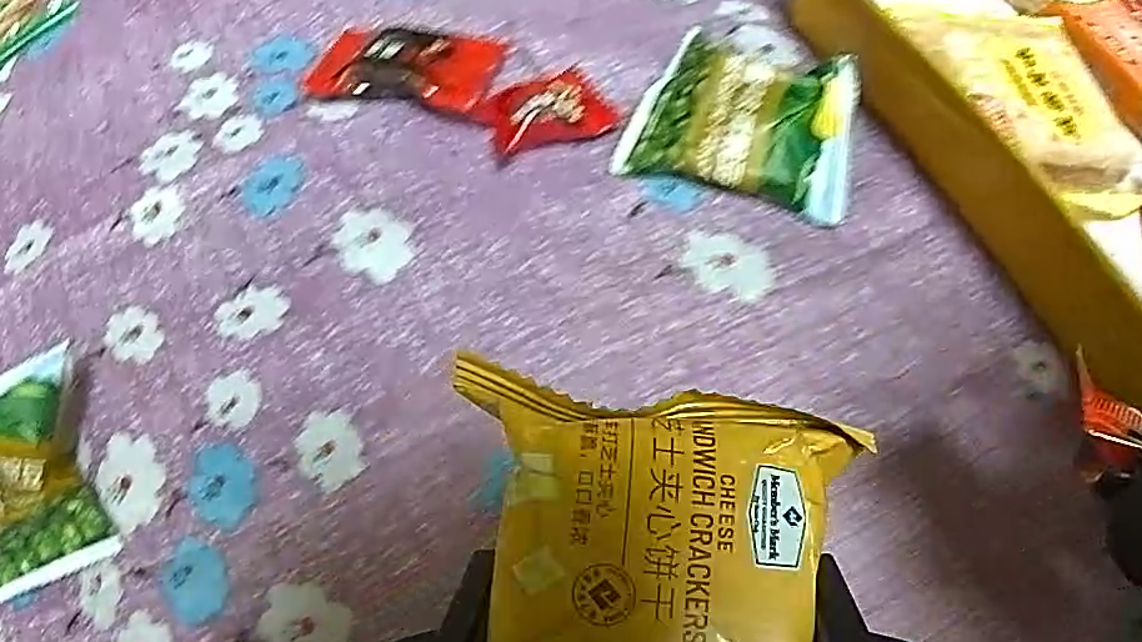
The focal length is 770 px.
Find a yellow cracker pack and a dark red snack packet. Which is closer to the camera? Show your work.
Yellow cracker pack: at (657, 548), depth ≈ 9.9 cm
Dark red snack packet: at (525, 115), depth ≈ 22.3 cm
Comparison: 9.9 < 22.3
Closer: yellow cracker pack
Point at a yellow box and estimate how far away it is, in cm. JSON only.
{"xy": [1081, 295], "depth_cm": 18.9}
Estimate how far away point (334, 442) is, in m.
0.179
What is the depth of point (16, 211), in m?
0.204
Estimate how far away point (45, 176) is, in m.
0.213
